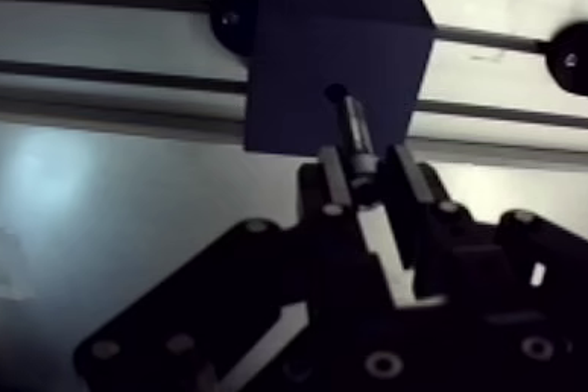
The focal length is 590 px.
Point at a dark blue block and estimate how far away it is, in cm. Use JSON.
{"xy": [344, 28], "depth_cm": 23.3}
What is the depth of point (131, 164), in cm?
35.8
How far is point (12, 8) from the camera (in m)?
0.305
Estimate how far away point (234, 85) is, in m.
0.339
